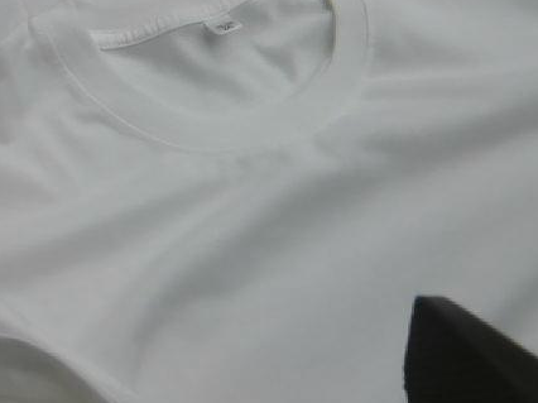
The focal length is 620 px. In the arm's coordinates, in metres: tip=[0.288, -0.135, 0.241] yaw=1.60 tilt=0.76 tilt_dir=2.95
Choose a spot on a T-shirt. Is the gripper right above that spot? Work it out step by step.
T-shirt: pixel (203, 181)
Where the gripper would land: (126, 386)
Gap right in the image ≈ 0.038 m
Gap up in the image ≈ 0.096 m
Image right, in the arm's axes = (cos(yaw), sin(yaw)) = (cos(1.60), sin(1.60)) = (-0.029, 1.000)
Image up, in the arm's axes = (-sin(yaw), cos(yaw)) = (-1.000, -0.029)
Move = gap right · image right + gap up · image up = 0.038 · (-0.029, 1.000) + 0.096 · (-1.000, -0.029) = (-0.097, 0.035) m
Goal = tip + move = (0.288, -0.135) + (-0.097, 0.035) = (0.191, -0.100) m
Length of the move = √((-0.097)² + 0.035²) = 0.103 m
Lined up (within 0.02 m)? 0.103 ≥ 0.02, so no
